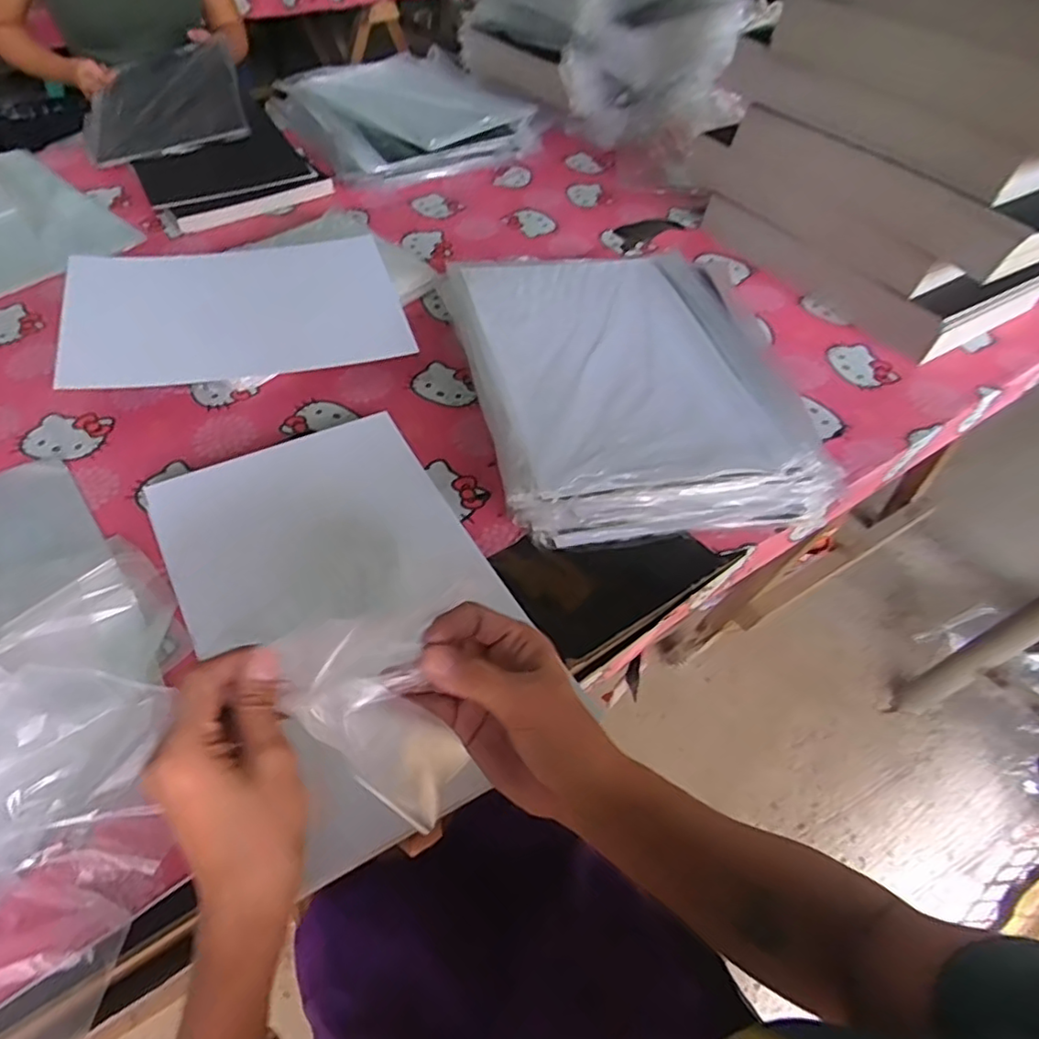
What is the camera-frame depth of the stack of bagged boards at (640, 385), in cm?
68.7
